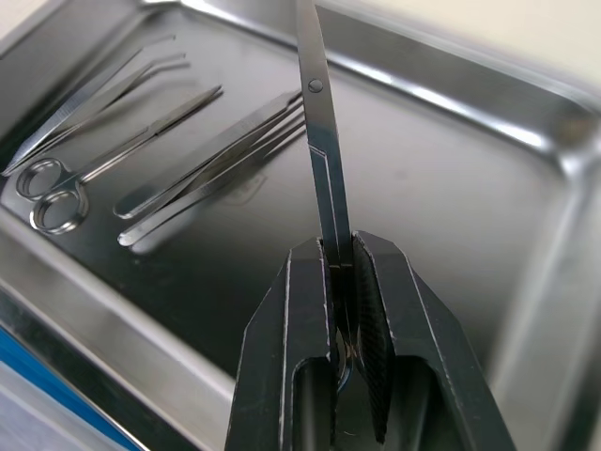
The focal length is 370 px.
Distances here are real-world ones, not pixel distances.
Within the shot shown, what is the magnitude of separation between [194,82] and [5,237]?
0.12m

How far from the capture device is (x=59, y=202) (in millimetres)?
174

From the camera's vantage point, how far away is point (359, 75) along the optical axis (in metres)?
0.21

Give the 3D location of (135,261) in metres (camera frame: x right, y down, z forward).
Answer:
(-0.070, 0.017, 0.157)

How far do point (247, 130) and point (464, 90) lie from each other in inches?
4.48

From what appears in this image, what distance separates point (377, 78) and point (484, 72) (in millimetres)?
54

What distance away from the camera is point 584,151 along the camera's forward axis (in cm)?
17.0

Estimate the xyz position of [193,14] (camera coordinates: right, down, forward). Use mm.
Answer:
(-70, -137, 239)

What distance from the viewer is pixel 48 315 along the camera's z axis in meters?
0.14

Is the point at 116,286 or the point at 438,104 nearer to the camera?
the point at 116,286

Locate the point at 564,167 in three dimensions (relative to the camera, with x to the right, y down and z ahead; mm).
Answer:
(127, -26, 173)

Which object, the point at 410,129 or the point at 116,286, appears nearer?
the point at 116,286

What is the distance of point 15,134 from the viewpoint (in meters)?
0.20

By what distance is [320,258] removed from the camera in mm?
79

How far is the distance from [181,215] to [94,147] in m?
0.07

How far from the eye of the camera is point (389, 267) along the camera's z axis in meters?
0.07

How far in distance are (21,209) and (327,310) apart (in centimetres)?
17.7

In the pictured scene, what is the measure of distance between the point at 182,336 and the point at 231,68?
0.513ft

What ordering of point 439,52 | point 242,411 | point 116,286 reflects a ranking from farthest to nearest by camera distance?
1. point 439,52
2. point 116,286
3. point 242,411

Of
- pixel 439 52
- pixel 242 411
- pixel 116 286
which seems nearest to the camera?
pixel 242 411

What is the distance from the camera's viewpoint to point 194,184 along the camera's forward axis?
177 millimetres

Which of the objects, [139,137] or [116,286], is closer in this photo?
[116,286]

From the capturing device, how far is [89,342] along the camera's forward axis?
139 millimetres
